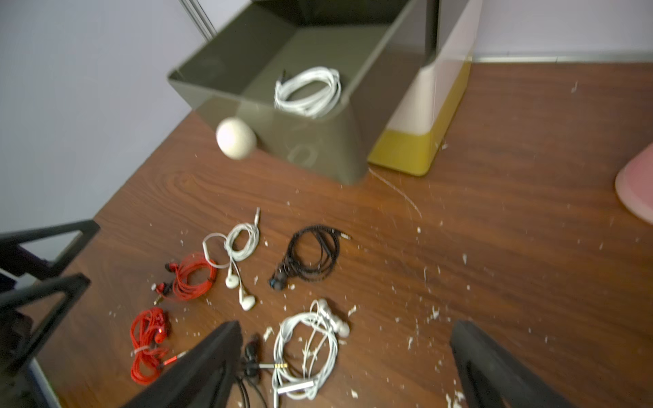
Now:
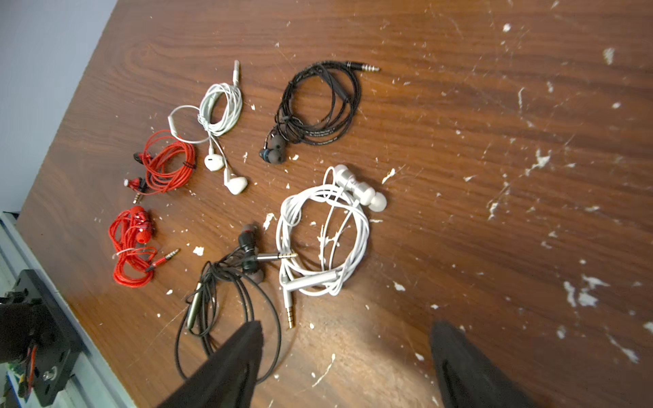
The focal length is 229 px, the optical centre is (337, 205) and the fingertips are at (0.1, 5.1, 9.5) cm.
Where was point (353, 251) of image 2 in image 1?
[326, 365]
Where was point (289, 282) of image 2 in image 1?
[279, 387]
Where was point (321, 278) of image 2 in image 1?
[303, 385]
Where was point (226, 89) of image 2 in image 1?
[249, 228]
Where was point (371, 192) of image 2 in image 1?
[340, 323]
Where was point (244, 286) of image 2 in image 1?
[245, 389]
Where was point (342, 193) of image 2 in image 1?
[322, 321]
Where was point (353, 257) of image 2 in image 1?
[325, 370]
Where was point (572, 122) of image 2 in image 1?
[449, 293]
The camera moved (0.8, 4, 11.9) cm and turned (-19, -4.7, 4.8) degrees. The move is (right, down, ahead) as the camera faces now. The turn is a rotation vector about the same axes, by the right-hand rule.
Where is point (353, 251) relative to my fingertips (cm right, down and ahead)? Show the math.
Match in image 1: (326, 365)
Lens distortion: small, but non-square pixels can throw off triangulation
Estimated depth ≈ 15.5 cm
Right of the camera ≈ 1.1 cm
Down from the camera ≈ 2.9 cm
Offset = (right, down, depth) - fingertips = (1.1, 2.9, 15.5) - (0.1, 5.1, 9.5) = (1.0, -2.2, 6.0) cm
Would the fingertips close on that exact spot? no
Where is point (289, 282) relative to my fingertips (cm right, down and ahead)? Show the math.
Match in image 1: (279, 387)
Lens distortion: small, but non-square pixels can throw off triangulation
Estimated depth ≈ 16.3 cm
Right of the camera ≈ -3.4 cm
Down from the camera ≈ 5.2 cm
Offset = (right, down, depth) - fingertips = (-3.4, 5.2, 16.3) - (0.1, 5.1, 9.5) = (-3.5, 0.1, 6.8) cm
Would the fingertips close on that exact spot? no
